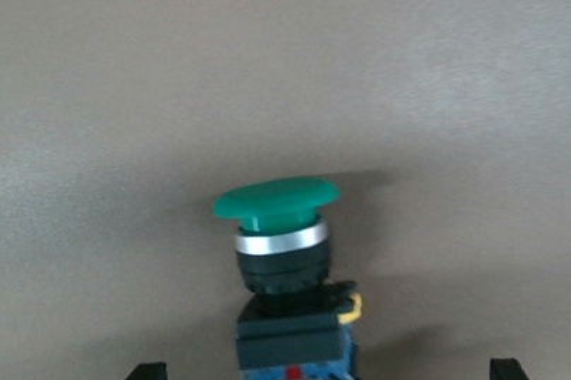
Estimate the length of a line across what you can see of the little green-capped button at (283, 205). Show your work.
Actual size: about 3.7 cm
Endpoints: (220, 217), (338, 195)
Size in the image = sqrt((338 - 220)^2 + (217 - 195)^2) = 120 px
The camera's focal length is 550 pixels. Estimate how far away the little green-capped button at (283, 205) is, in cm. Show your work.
Distance from the camera = focal length * actual size / size in the image = 550 * 3.7 / 120 = 17.0 cm
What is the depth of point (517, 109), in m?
0.187
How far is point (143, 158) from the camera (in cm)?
19.4
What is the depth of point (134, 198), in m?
0.195
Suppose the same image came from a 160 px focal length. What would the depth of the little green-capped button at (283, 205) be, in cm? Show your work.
Distance from the camera = focal length * actual size / size in the image = 160 * 3.7 / 120 = 4.9 cm
